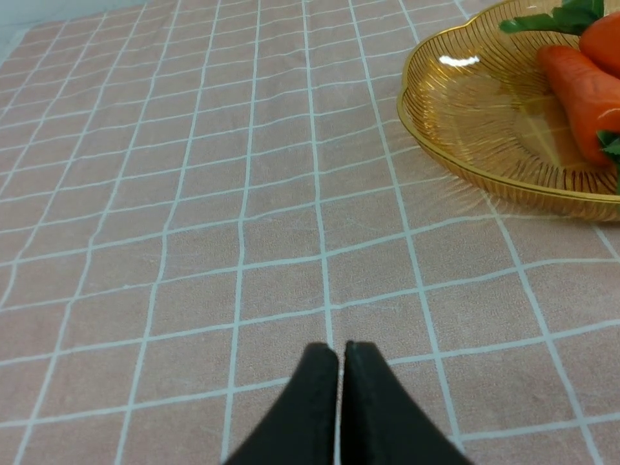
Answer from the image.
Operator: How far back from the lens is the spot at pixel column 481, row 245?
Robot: I'd say 11.7 in.
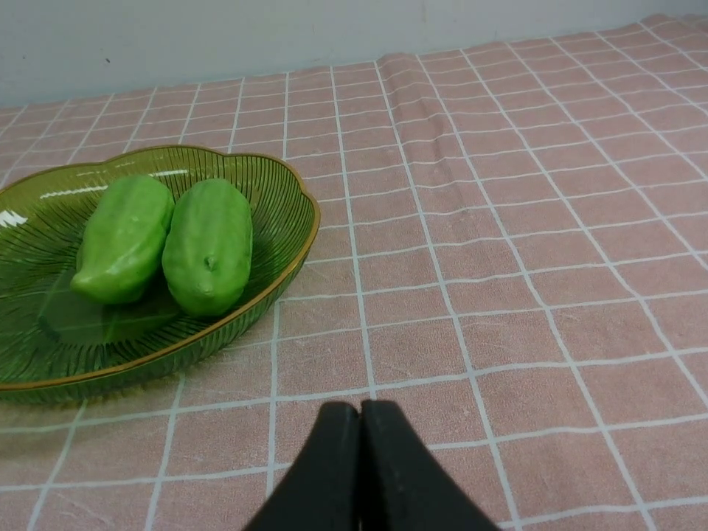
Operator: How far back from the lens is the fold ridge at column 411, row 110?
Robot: I'd say 23.8 in.
